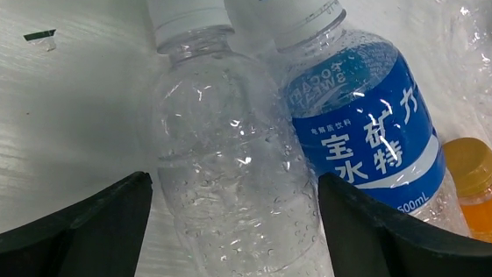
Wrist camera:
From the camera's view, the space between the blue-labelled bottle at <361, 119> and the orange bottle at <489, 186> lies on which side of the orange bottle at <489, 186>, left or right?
left
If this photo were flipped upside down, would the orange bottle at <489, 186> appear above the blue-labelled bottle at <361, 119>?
yes
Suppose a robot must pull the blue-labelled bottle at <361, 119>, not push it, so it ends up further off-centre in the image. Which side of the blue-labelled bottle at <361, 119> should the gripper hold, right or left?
right
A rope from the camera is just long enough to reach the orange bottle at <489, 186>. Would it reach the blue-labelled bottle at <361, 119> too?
yes
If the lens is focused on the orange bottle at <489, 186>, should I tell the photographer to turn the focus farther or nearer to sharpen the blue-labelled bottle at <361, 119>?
nearer
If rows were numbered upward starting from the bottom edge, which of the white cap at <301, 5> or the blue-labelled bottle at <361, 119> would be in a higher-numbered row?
the white cap
